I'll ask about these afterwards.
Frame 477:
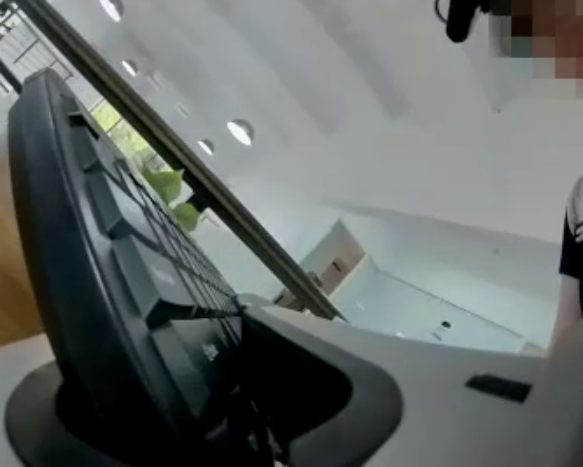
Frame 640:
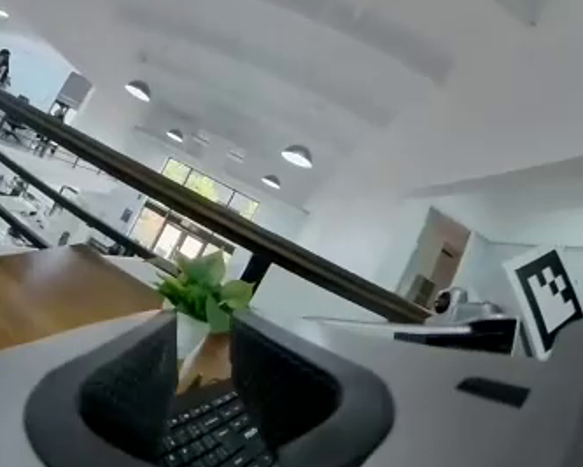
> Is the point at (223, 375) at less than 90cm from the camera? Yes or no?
yes
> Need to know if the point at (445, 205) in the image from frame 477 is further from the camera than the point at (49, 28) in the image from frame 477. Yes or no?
yes
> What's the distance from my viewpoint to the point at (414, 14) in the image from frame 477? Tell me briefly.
I'd say 217cm.
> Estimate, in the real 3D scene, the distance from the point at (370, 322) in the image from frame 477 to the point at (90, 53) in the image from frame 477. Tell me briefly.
Looks like 450cm.
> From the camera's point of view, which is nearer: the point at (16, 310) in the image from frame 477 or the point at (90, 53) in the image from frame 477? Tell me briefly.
Pretty sure it's the point at (16, 310) in the image from frame 477.
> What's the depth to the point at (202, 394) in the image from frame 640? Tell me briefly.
Roughly 38cm from the viewpoint.
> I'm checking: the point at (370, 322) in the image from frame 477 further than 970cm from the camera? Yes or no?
no
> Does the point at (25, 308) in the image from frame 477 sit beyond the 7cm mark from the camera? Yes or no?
yes
